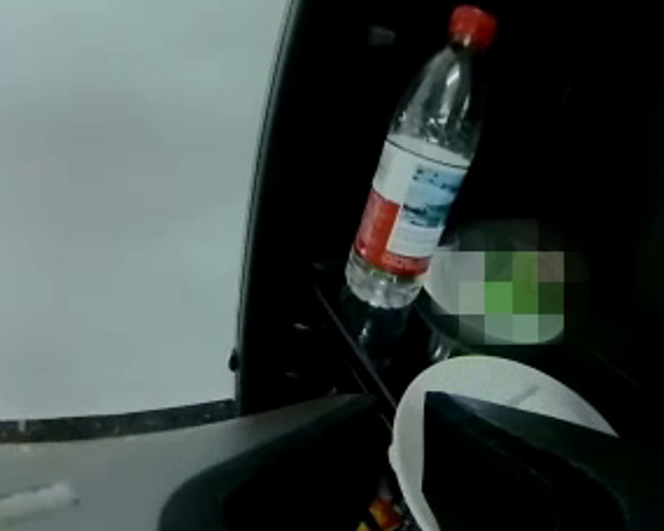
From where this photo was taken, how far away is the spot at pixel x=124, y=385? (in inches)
around 27.8 in
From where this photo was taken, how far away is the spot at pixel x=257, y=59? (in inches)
around 17.9 in
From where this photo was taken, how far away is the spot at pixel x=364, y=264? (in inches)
around 10.5 in
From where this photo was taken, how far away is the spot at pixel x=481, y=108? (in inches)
around 8.0 in
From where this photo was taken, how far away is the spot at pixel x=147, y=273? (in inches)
around 23.2 in
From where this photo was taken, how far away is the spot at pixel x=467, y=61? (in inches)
around 7.6 in
